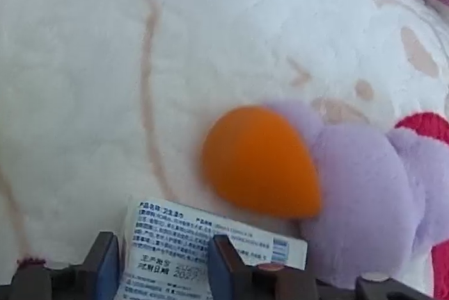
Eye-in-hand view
Were the photo reflected across its horizontal midline, where would the purple plush toy at x=367, y=188 end up, right or left? Return JSON.
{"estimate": "right"}
Suppose a calibration error shifted a marker from the purple plush toy at x=367, y=188 to the white packet at x=188, y=236. In which direction is the shift, left or right? Return JSON.
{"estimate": "left"}
Printed on a clear overhead transparency and flipped over, which side of the white packet at x=188, y=236 would the orange egg-shaped sponge at x=258, y=163 show up on, right or left? Return JSON.
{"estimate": "left"}
